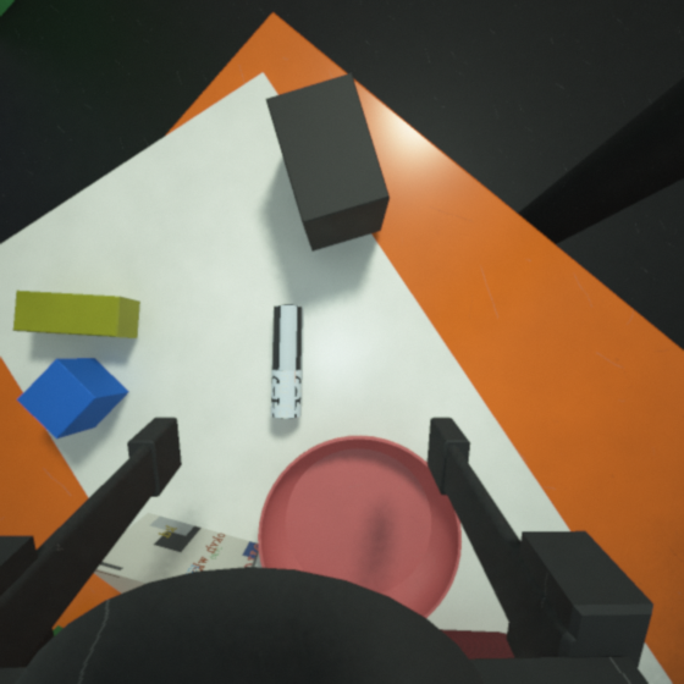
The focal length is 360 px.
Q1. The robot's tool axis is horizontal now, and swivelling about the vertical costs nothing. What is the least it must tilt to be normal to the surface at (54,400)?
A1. ~90 degrees

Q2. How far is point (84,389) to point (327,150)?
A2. ~179 millimeters

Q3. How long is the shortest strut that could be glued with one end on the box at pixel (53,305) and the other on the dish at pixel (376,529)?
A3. ~121 millimeters

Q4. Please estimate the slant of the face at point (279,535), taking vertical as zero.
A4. ~40 degrees

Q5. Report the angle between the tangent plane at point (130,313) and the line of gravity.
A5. ~0 degrees

